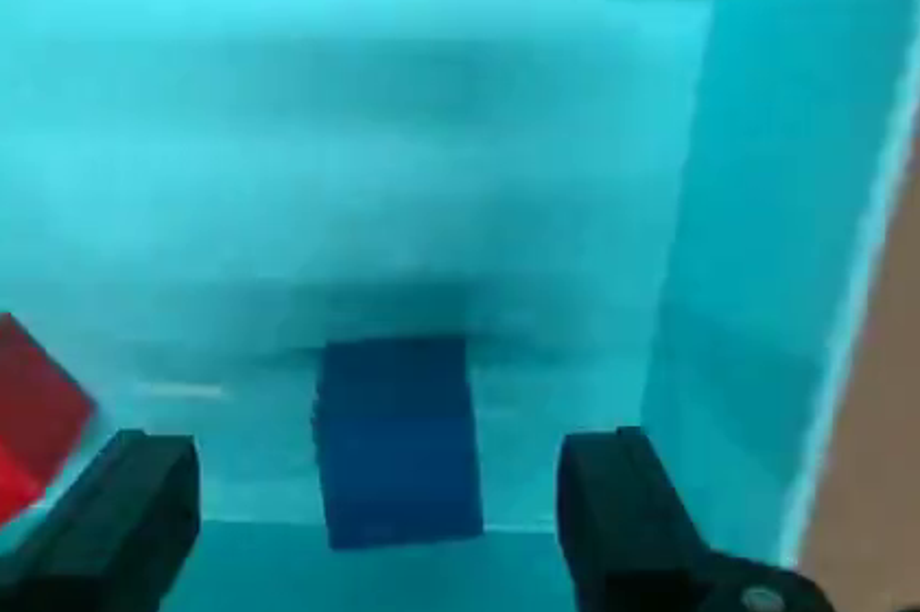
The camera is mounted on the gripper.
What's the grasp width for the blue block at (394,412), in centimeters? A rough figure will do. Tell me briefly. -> Best guess: 5 cm.
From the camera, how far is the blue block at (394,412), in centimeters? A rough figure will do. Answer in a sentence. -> It's 26 cm away.
